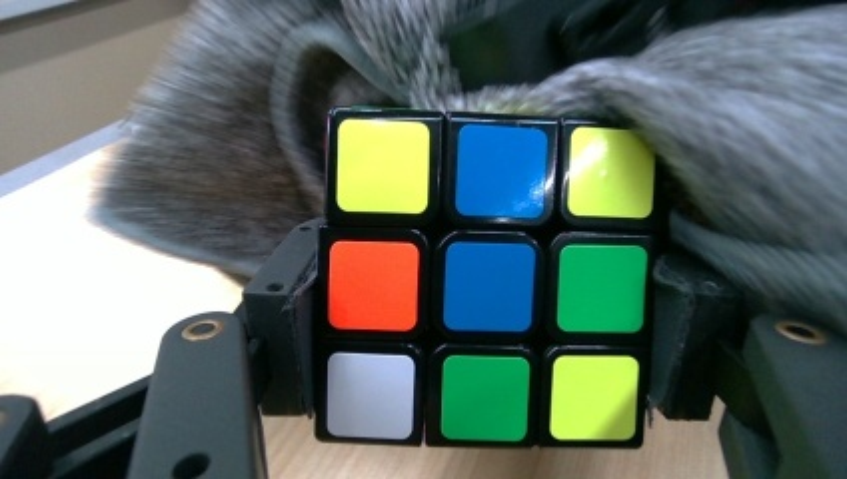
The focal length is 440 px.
How much is the width of the colour puzzle cube at 490,234? Use cm. Round it. Number only.
=> 6
distance from camera to the colour puzzle cube at 490,234? Use cm. Round it. Number only.
=> 8
